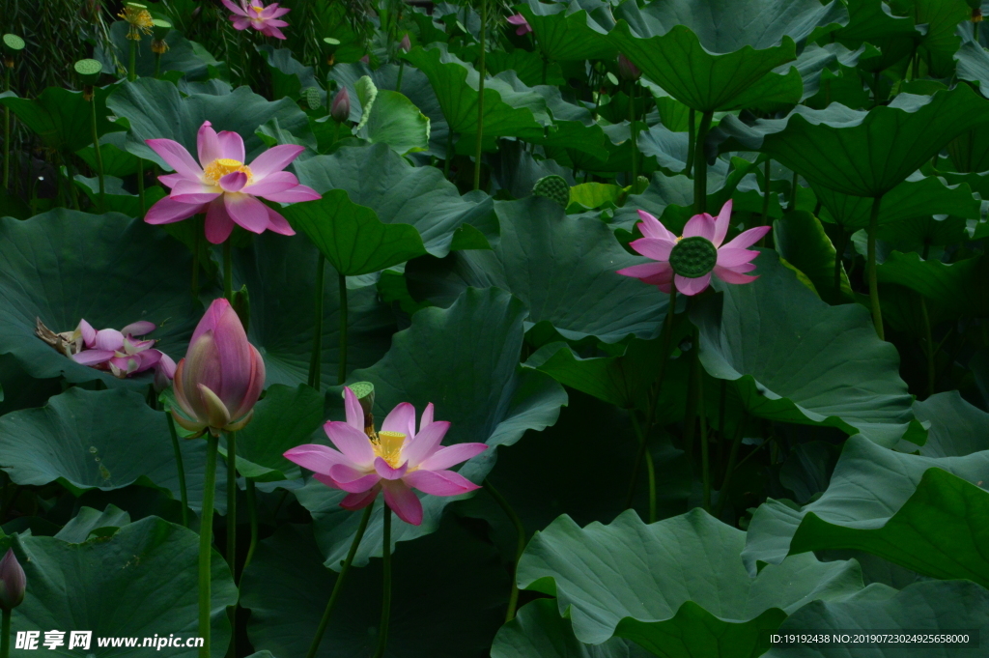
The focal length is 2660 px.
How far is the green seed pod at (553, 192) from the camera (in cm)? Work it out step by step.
Endpoints: (534, 184), (569, 199)
Real size ≈ 6.0 cm
Size in pixels = √((569 - 534)² + (199 - 184)²) = 38 px
Distance = focal length · real size / size in pixels = 2660 · 6.0 / 38 = 420.0 cm
